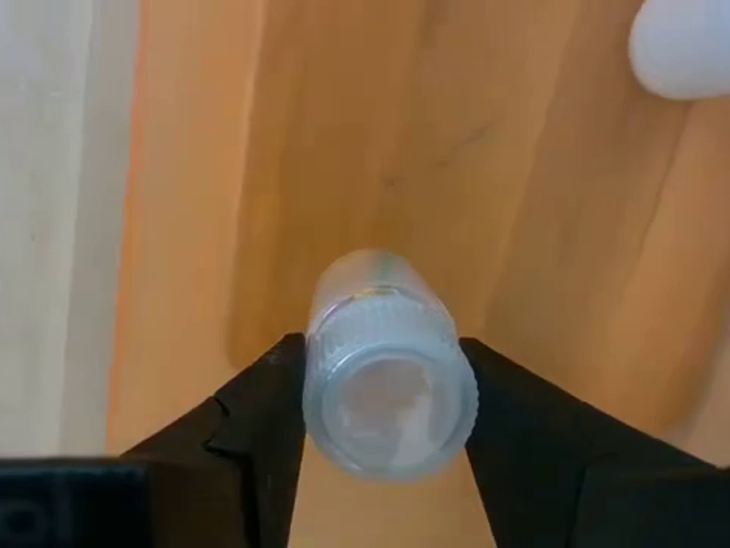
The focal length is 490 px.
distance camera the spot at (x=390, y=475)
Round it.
9 cm
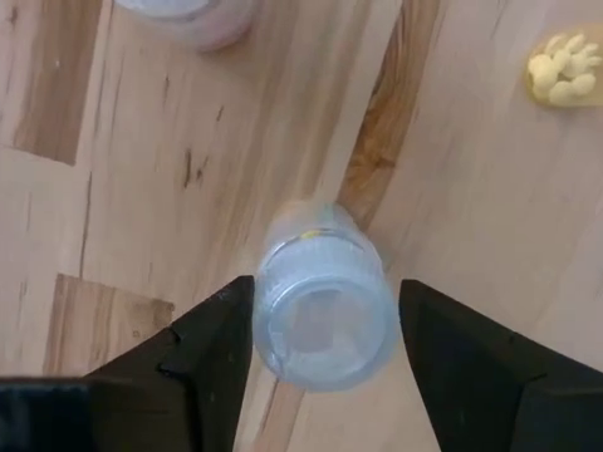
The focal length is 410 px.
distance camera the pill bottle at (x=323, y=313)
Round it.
9 cm
